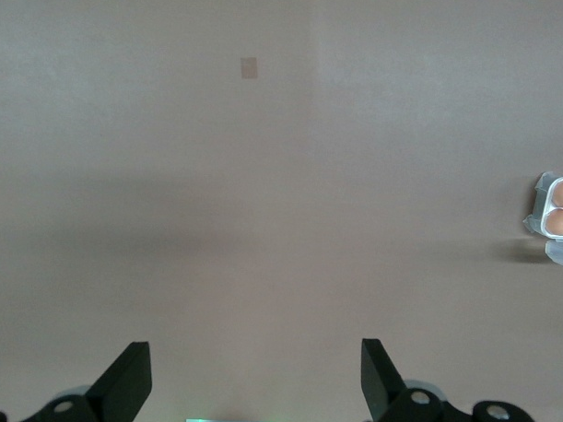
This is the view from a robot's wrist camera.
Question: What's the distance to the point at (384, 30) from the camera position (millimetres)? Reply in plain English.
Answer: Along the camera's viewing axis, the point at (384, 30) is 527 mm out.

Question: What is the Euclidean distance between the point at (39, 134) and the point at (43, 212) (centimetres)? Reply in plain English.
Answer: The straight-line distance between the point at (39, 134) and the point at (43, 212) is 12.5 cm.

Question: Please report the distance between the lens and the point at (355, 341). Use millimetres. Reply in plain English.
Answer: From where the picture was taken, the point at (355, 341) is about 645 mm away.

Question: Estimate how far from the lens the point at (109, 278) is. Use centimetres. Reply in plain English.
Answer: The depth of the point at (109, 278) is 61.0 cm.

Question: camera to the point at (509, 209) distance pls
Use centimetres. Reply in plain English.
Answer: The estimated depth of the point at (509, 209) from the camera is 59.3 cm.

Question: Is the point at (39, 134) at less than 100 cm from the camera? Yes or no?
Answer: yes

